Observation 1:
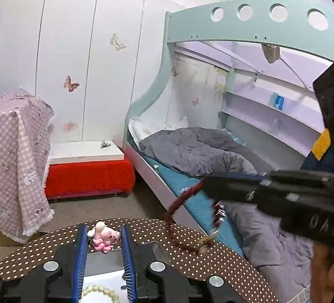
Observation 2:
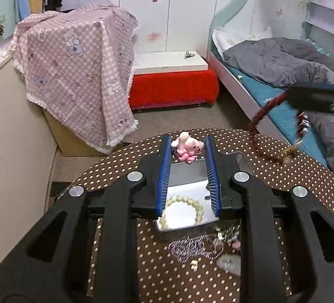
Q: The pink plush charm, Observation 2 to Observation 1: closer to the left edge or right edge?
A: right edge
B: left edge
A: B
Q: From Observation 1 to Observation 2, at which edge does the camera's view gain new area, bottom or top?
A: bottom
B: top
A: A
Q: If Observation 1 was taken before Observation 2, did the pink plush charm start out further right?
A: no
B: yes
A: A
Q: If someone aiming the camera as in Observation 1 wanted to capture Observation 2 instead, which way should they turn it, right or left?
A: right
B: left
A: B
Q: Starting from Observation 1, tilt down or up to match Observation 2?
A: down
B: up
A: A
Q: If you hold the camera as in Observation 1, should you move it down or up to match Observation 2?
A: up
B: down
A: B
